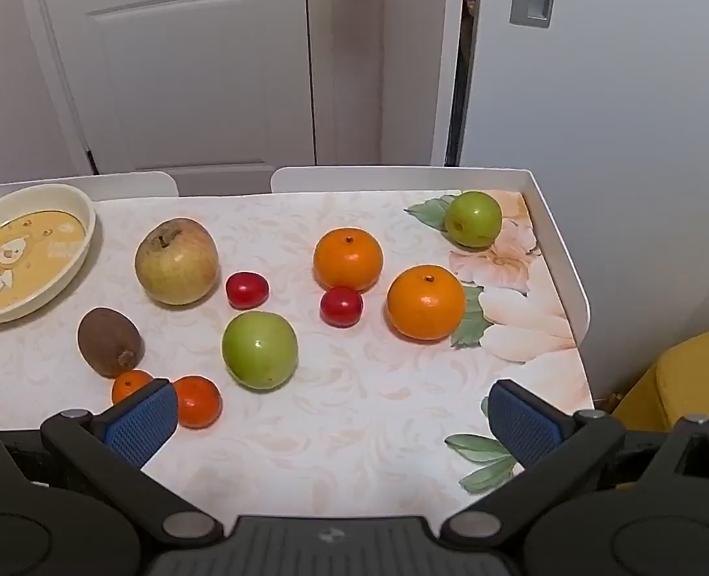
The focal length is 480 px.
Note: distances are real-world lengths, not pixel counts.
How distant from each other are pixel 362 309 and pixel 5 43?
4.269ft

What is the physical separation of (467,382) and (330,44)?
1.125m

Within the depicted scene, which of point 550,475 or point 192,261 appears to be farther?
point 192,261

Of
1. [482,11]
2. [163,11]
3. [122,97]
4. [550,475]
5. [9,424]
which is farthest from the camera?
[122,97]

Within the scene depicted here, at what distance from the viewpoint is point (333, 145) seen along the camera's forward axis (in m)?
1.451

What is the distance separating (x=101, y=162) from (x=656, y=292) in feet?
5.325

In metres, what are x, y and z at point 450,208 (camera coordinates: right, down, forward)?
(0.090, -0.074, 0.450)

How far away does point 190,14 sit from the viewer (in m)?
1.110

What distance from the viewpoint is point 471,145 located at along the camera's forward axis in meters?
0.551

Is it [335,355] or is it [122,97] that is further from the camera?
[122,97]

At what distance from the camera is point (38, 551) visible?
44mm

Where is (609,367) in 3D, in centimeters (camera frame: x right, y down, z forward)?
(56.2, 17.8, 95.9)

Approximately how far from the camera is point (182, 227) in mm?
383

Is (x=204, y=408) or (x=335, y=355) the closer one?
(x=204, y=408)

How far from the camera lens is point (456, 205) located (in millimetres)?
441

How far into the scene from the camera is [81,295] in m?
0.414

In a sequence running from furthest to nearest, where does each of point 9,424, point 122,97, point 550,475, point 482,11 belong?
point 122,97, point 482,11, point 9,424, point 550,475

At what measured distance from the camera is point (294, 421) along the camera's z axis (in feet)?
1.112

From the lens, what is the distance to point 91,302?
40.8cm

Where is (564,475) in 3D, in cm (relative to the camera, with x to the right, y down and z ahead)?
(3.4, 3.0, 6.8)

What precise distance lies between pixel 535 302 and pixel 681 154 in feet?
1.270

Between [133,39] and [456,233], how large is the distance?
1191 millimetres

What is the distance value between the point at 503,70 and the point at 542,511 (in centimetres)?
51.4
